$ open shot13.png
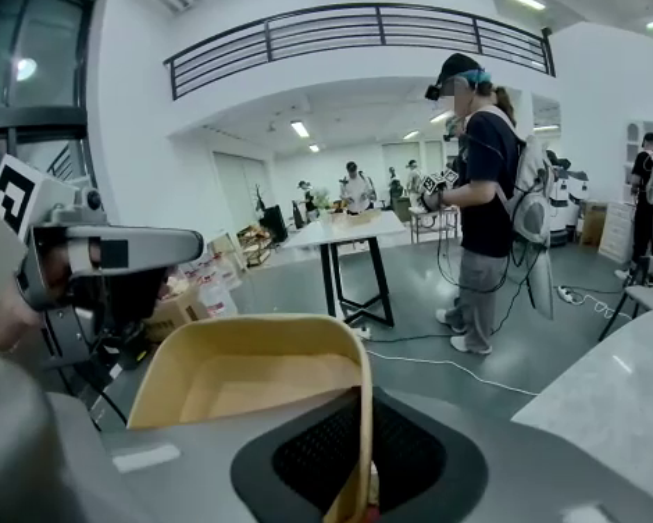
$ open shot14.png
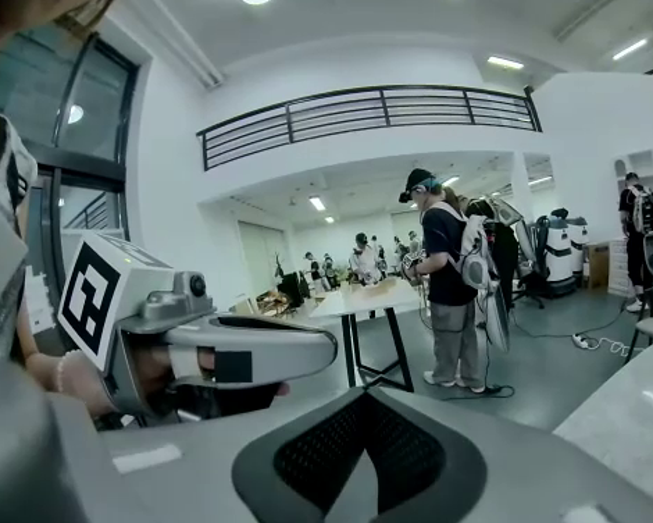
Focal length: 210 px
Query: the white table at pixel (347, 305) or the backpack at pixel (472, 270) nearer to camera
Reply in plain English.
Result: Looks like the backpack.
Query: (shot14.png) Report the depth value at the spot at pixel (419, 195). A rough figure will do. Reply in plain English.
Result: Approximately 1.2 meters.
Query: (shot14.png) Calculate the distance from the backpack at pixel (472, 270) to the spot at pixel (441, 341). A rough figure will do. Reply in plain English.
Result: It's about 0.5 meters.
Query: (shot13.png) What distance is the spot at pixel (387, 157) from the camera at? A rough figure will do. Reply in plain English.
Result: 5.0 meters or so.
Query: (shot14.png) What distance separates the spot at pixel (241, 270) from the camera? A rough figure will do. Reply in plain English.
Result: 4.5 meters.
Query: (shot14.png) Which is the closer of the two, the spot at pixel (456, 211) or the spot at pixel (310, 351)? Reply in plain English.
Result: The spot at pixel (310, 351), I think.
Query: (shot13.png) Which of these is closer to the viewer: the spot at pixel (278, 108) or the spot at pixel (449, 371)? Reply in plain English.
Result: Should be the spot at pixel (449, 371).
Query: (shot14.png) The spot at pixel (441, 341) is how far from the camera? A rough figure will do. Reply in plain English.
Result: Around 1.2 meters.
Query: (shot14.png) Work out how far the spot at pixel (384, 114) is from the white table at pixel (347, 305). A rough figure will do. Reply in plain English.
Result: 3.2 meters
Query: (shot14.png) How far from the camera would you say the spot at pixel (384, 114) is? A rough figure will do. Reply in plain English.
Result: Estimated at 3.0 meters.
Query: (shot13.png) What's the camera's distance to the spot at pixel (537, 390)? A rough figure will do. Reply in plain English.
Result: Looks like 0.6 meters.
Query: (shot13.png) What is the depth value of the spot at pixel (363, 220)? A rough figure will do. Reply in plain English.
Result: I'd estimate 1.4 meters.
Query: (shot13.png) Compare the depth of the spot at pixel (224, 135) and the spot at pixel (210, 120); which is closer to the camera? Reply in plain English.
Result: The spot at pixel (210, 120) is in front.
